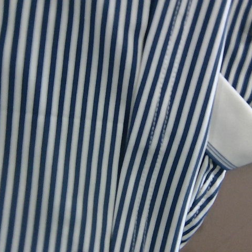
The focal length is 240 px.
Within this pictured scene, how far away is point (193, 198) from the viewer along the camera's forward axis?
0.490ft

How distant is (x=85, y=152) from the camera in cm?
13.9

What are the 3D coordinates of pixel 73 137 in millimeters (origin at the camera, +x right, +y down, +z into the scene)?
(-29, 7, 136)

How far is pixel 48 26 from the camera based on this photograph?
4.99 inches

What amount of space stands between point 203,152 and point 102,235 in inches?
3.09

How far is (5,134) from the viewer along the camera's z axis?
5.12 inches

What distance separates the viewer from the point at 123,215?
14.4 cm

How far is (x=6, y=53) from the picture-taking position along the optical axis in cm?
12.4

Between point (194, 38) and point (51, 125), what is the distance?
0.303 ft

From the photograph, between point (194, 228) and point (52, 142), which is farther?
point (194, 228)

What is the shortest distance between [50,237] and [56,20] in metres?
0.119

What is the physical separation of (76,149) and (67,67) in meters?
0.045

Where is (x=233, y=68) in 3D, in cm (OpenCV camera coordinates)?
(6.9, -3.7, 15.2)

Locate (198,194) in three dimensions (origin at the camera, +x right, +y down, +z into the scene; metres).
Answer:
(0.046, 0.044, 0.153)

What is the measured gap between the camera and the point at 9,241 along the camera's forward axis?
13.6cm

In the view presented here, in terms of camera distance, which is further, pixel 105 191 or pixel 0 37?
pixel 105 191

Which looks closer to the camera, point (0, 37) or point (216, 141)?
point (0, 37)

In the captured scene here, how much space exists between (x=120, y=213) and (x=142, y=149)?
41 millimetres

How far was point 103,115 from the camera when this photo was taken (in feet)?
0.454

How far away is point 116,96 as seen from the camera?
0.453ft

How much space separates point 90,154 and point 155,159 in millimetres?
37
